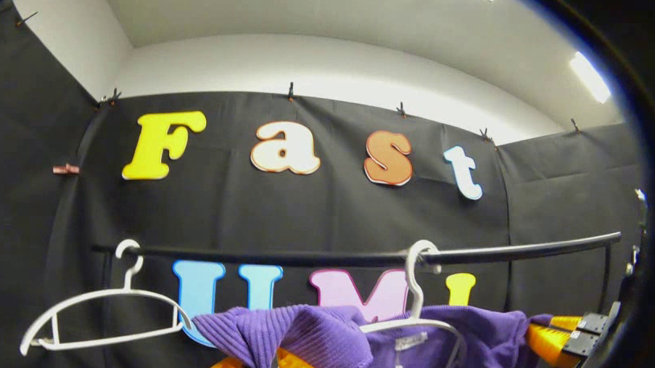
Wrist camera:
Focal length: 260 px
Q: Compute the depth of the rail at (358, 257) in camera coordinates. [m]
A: The rail at (358, 257) sits about 0.260 meters away.
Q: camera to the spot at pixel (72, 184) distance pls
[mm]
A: It's roughly 629 millimeters from the lens.
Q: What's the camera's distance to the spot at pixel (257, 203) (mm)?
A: 802 millimeters, roughly.
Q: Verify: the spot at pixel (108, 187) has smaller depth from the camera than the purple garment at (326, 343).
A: No
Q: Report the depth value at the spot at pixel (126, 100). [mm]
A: It's 953 millimeters away.
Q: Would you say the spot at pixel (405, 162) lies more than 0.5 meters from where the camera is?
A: Yes
